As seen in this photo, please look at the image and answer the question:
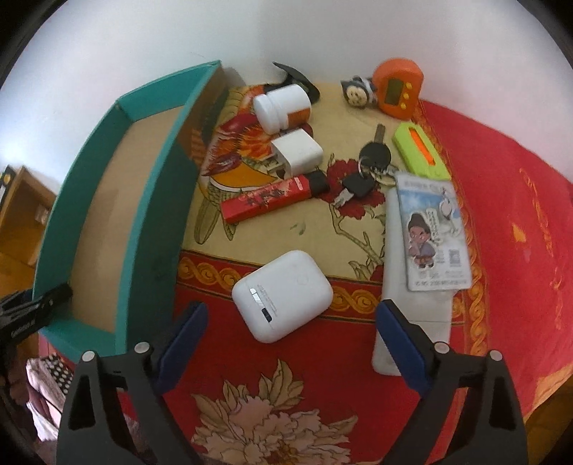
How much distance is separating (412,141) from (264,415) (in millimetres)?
233

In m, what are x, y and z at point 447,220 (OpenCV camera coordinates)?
(0.106, -0.015, 0.123)

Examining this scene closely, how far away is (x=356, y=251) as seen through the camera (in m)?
0.141

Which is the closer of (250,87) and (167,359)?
(167,359)

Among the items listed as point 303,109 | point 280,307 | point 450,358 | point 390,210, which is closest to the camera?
point 450,358

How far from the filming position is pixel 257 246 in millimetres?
148

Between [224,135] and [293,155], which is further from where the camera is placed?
[224,135]

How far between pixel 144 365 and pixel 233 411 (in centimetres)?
8.4

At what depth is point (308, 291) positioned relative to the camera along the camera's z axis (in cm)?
11.5

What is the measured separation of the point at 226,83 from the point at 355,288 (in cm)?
26.5

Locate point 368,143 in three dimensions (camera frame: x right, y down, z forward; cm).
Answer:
(6.7, -8.5, 16.9)

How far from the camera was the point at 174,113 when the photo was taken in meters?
0.220

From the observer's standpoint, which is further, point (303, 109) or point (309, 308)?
point (303, 109)

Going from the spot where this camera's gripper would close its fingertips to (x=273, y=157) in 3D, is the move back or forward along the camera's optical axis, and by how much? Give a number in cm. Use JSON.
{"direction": "forward", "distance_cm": 4.4}

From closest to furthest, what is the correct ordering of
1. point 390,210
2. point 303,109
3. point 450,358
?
point 450,358, point 390,210, point 303,109

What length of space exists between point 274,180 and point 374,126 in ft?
0.383

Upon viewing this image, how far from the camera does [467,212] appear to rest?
142 millimetres

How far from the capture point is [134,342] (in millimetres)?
88

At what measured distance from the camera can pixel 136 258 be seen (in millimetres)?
98

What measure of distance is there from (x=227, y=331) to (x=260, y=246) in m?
0.061

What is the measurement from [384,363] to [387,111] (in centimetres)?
22.4

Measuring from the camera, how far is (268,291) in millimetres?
115

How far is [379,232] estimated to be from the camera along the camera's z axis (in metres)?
0.144

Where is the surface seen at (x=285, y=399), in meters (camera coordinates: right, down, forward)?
(-0.003, 0.095, 0.110)

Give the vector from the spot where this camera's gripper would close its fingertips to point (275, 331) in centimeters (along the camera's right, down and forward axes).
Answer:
(-0.9, 1.1, -1.9)

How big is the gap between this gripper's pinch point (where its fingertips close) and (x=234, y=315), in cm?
3.9

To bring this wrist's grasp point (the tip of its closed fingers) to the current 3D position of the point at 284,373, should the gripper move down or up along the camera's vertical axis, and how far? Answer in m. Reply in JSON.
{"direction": "down", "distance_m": 0.043}
